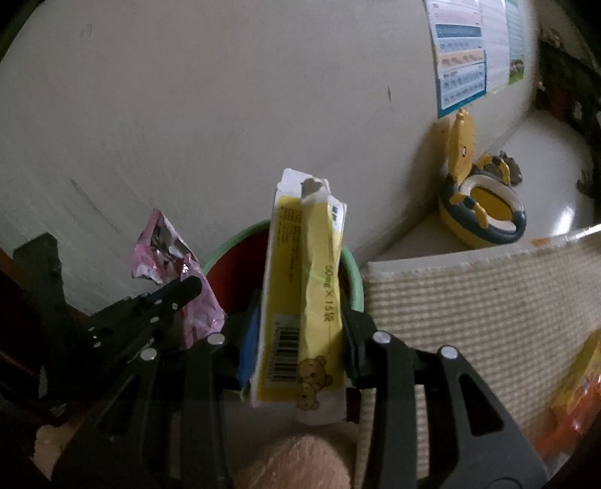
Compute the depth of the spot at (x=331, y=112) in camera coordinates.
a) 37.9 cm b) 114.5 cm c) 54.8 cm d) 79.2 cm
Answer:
a
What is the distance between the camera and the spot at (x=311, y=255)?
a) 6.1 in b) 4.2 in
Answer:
b
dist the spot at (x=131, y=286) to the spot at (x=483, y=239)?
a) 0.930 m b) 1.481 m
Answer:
a
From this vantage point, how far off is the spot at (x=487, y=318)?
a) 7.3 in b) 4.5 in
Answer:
a
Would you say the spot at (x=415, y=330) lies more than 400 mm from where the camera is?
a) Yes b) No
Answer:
b
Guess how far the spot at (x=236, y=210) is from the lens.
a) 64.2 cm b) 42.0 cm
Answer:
b
